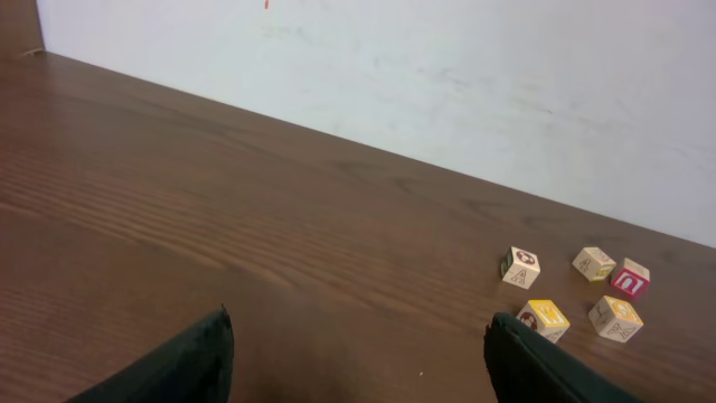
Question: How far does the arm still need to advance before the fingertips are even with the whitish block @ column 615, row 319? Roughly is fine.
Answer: Approx. 198 millimetres

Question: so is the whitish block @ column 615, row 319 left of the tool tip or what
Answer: No

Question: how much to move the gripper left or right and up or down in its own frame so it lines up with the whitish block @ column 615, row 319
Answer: Right: 252 millimetres, down: 188 millimetres

